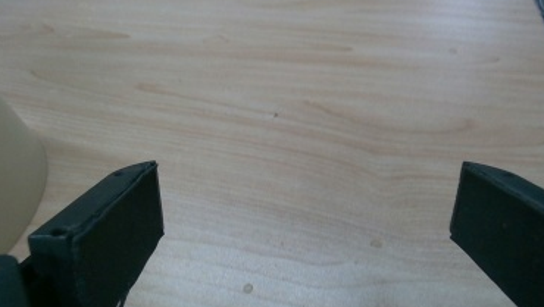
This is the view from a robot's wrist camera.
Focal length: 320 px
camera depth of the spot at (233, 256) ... 150 millimeters
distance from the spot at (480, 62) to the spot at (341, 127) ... 112 millimeters
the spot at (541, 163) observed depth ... 165 millimeters
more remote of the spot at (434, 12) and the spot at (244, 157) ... the spot at (434, 12)
